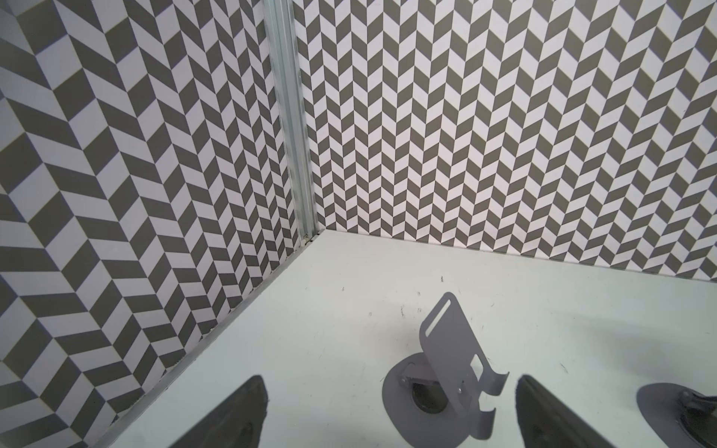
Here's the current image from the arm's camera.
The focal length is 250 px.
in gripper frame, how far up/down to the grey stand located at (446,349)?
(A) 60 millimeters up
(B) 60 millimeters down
(B)

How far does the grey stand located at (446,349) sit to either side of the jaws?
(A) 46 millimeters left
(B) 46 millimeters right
(B)

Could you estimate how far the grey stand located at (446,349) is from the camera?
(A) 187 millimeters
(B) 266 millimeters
(A)

